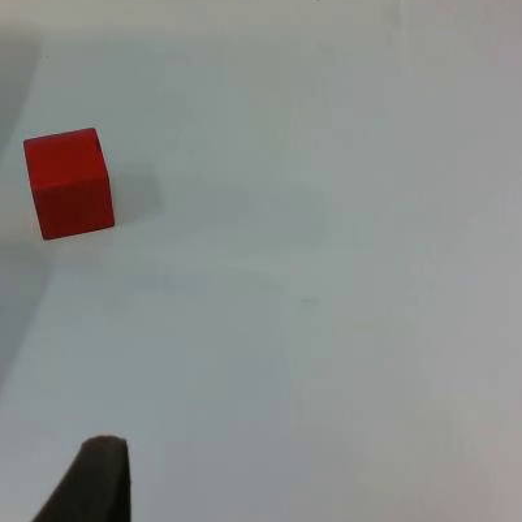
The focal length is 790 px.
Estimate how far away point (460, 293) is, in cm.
48.1
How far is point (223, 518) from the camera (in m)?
0.397
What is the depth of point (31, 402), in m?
0.447
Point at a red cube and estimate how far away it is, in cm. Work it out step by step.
Position in the image: (67, 184)
Opposite edges: (60, 134), (79, 233)
Apparent size = √((79 − 60)² + (233 − 134)²) = 101 px
True size ≈ 6.7 cm
Depth = focal length × true size ÷ apparent size = 790 × 6.7 ÷ 101 = 52.4 cm
